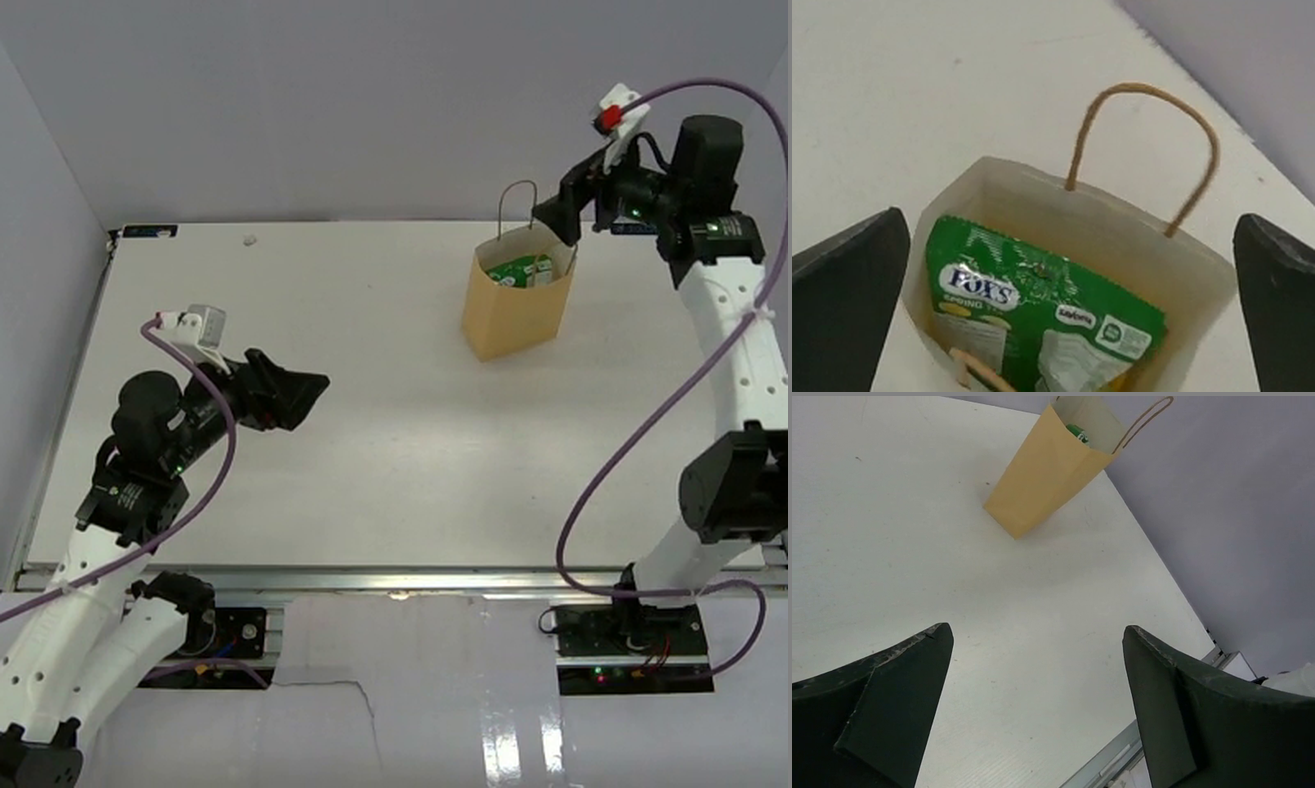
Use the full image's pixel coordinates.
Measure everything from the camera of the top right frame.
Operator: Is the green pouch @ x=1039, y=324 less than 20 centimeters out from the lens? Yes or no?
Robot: No.
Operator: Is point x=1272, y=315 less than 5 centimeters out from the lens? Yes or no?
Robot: No.
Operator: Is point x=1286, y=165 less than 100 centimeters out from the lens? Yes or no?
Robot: Yes.
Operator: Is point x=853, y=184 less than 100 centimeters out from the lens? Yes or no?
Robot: Yes.
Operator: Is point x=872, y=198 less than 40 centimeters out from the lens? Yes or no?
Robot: No.
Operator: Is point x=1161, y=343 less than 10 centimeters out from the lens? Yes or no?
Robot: No.
